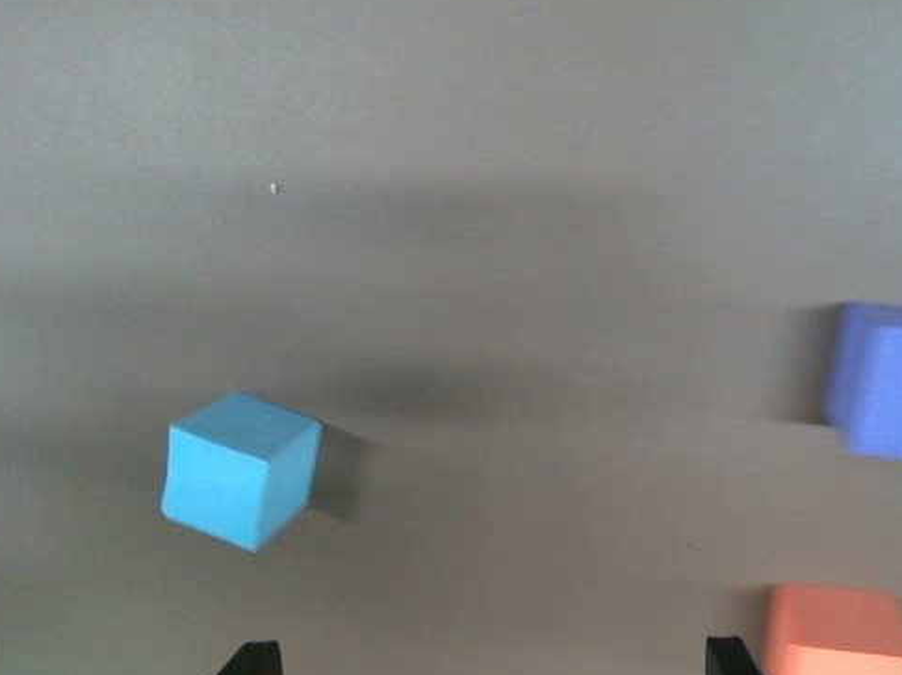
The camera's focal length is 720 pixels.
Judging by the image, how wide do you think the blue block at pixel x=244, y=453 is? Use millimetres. It measures about 87 mm.
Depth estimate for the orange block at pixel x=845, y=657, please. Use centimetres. Maybe 36.0 cm.
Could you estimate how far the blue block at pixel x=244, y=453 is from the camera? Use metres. The blue block at pixel x=244, y=453 sits about 0.392 m away.
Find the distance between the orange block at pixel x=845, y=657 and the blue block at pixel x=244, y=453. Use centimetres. Roughly 33.3 cm in a straight line.
